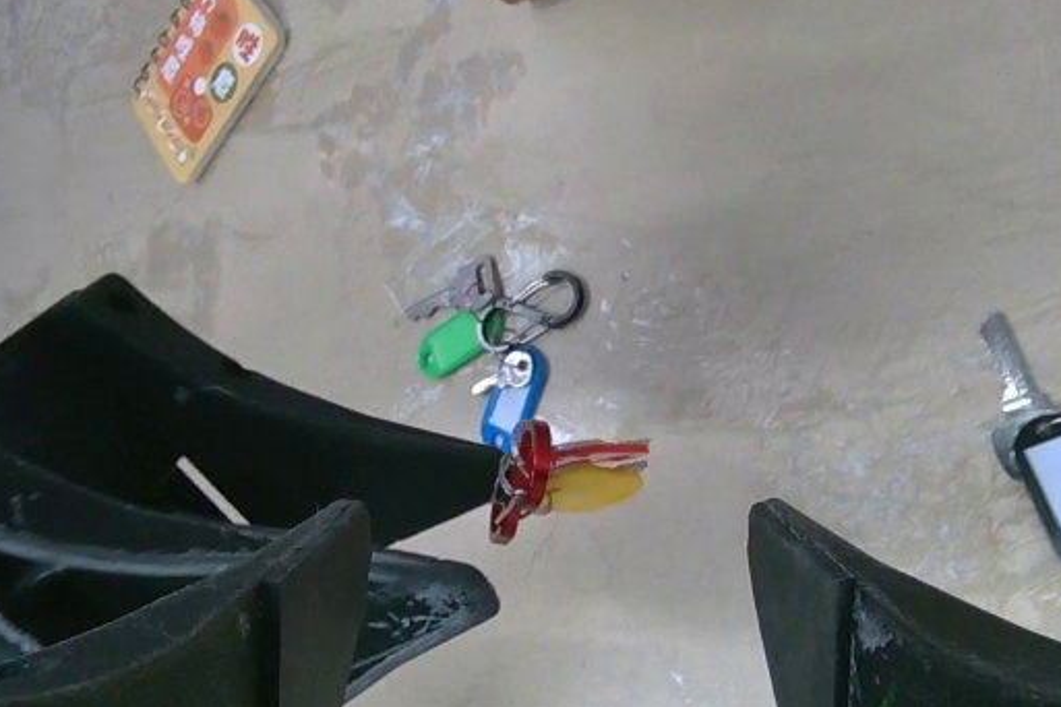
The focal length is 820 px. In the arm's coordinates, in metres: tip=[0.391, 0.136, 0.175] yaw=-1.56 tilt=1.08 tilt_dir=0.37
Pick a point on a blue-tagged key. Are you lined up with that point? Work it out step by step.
Blue-tagged key: at (516, 387)
Where the gripper would land if lowered vertically: (811, 504)
Gap right in the image ≈ -0.121 m
Gap up in the image ≈ 0.049 m
Image right, in the arm's axes = (cos(yaw), sin(yaw)) = (cos(-1.56), sin(-1.56)) = (0.011, -1.000)
Image up, in the arm's axes = (-sin(yaw), cos(yaw)) = (1.000, 0.011)
Move = gap right × image right + gap up × image up = -0.121 × (0.011, -1.000) + 0.049 × (1.000, 0.011) = (0.048, 0.122) m
Goal = tip + move = (0.391, 0.136) + (0.048, 0.122) = (0.439, 0.258) m
Length of the move = √(0.048² + 0.122²) = 0.131 m
Lined up (within 0.02 m)? 0.131 ≥ 0.02, so no
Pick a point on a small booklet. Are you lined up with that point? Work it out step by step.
Small booklet: at (222, 42)
Where the gripper would land if lowered vertically: (811, 504)
Gap right in the image ≈ -0.307 m
Gap up in the image ≈ 0.253 m
Image right, in the arm's axes = (cos(yaw), sin(yaw)) = (cos(-1.56), sin(-1.56)) = (0.011, -1.000)
Image up, in the arm's axes = (-sin(yaw), cos(yaw)) = (1.000, 0.011)
Move = gap right × image right + gap up × image up = -0.307 × (0.011, -1.000) + 0.253 × (1.000, 0.011) = (0.250, 0.310) m
Goal = tip + move = (0.391, 0.136) + (0.250, 0.310) = (0.641, 0.446) m
Length of the move = √(0.250² + 0.310²) = 0.398 m
Lined up (within 0.02 m)? 0.398 ≥ 0.02, so no
